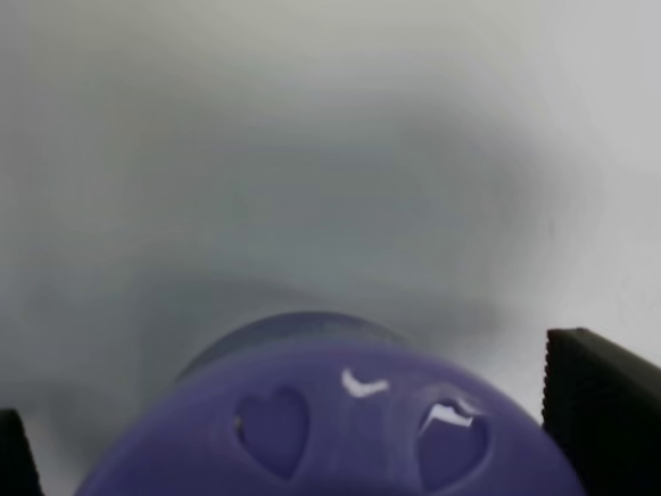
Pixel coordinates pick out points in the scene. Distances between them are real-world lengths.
point [146, 308] ↔ point [208, 132] distance	3.7 cm.
point [79, 167] ↔ point [154, 93] distance	2.0 cm.
point [295, 39] ↔ point [153, 224] distance	4.5 cm.
point [208, 132] depth (from camera)	13.3 cm.
point [146, 308] range from camera	13.5 cm.
camera depth of point [35, 329]	13.4 cm.
camera-to-point [153, 224] distance	13.4 cm.
distance from camera to point [154, 93]	13.2 cm.
